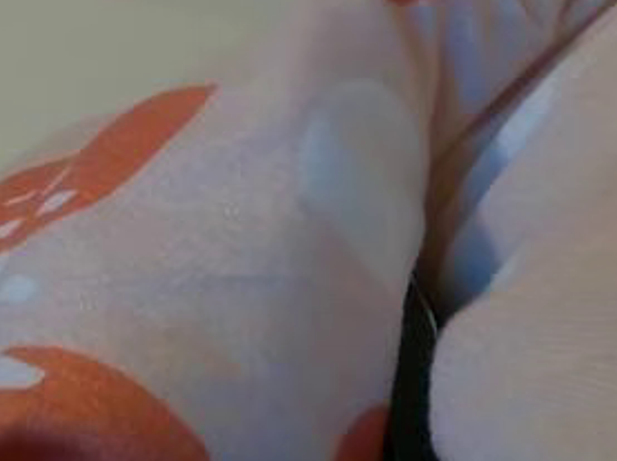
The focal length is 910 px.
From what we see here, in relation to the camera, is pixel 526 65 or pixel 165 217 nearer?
pixel 165 217

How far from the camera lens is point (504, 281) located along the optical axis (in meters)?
0.072

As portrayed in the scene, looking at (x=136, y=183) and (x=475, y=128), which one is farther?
(x=475, y=128)

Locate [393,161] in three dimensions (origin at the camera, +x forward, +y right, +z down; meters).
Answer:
(0.090, 0.008, -0.007)

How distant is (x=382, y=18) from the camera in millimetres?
106

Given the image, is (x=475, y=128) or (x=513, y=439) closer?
(x=513, y=439)

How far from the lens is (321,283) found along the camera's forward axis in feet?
0.239

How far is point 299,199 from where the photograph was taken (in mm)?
77

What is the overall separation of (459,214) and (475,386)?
32mm

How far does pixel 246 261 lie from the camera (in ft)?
0.234

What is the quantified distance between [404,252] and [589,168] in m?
0.017

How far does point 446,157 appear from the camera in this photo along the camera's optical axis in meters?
0.105

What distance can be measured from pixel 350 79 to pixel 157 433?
0.046 m

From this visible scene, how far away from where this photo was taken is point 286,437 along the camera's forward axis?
6.6cm

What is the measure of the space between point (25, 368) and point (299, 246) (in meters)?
0.023

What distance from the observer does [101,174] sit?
8.5 cm

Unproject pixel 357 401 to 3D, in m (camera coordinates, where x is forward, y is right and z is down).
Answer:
(0.071, 0.004, 0.013)

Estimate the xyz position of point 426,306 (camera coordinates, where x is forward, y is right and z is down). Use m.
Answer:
(0.085, 0.011, 0.007)

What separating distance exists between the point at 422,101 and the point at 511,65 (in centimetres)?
1.6

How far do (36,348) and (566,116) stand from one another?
2.04 inches

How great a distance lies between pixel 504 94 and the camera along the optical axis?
0.360ft
